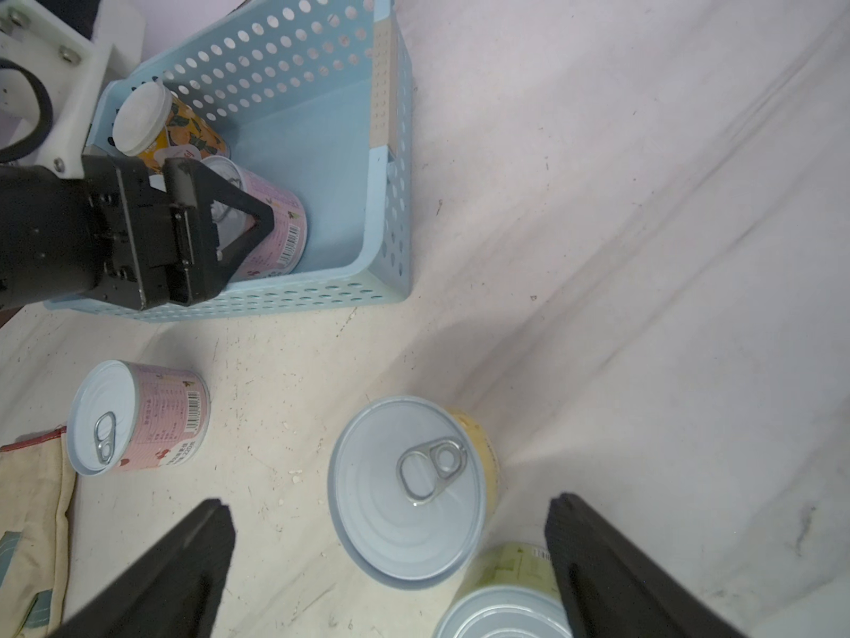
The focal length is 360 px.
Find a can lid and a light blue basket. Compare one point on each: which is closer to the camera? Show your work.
Can lid: pixel (407, 488), depth ≈ 16.2 cm
Light blue basket: pixel (297, 74), depth ≈ 31.2 cm
Depths: 16.2 < 31.2
Closer: can lid
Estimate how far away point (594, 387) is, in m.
0.20
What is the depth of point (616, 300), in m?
0.20
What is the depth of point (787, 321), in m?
0.17
